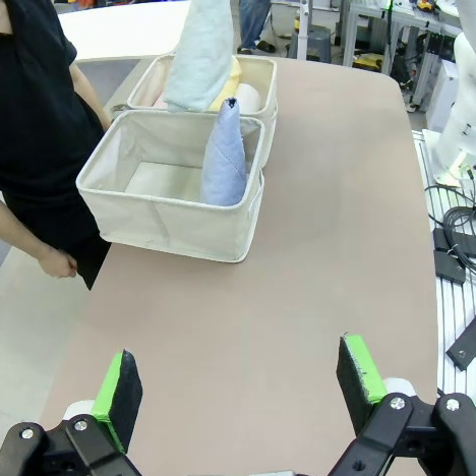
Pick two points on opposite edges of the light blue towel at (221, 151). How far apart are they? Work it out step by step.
Real size ≈ 6.4 cm
Opposite edges: (205, 151), (244, 153)
Size in pixels = √((244 - 205)² + (153 - 151)²) = 39 px
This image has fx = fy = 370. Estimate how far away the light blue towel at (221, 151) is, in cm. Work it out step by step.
Depth = focal length × real size / size in pixels = 370 × 6.4 / 39 = 60.7 cm
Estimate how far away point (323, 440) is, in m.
0.451
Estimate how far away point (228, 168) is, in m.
0.587
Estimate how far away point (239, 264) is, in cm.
62.3
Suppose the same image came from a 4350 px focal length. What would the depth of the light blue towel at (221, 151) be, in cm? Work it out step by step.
Depth = focal length × real size / size in pixels = 4350 × 6.4 / 39 = 713.8 cm
